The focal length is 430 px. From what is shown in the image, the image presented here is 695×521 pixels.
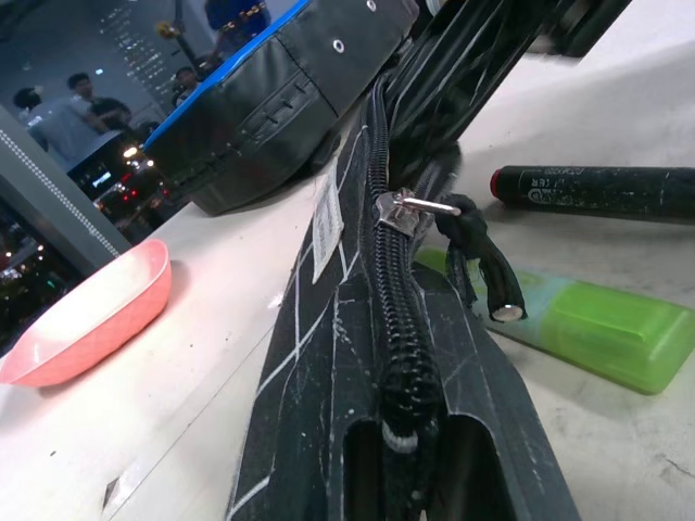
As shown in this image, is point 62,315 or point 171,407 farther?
point 62,315

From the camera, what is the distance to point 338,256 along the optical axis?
11.6 centimetres

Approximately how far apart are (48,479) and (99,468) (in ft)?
0.14

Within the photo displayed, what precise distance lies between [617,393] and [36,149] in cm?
79.1

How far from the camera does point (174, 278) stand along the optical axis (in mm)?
394

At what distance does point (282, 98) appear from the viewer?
0.37 metres

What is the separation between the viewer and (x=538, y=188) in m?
0.19

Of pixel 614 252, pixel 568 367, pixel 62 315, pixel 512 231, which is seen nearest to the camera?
pixel 568 367

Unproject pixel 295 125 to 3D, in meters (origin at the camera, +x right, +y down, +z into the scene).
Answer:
(-0.045, -0.119, 0.376)

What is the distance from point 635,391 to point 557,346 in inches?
0.88

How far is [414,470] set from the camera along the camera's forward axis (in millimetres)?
60

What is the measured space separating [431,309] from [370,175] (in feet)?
0.15

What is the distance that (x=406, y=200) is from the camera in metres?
0.09

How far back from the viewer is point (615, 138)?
0.21 meters

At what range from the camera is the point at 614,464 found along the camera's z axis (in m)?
0.10

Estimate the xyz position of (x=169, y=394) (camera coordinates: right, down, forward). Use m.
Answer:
(-0.099, 0.074, 0.237)

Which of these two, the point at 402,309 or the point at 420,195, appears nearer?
the point at 402,309

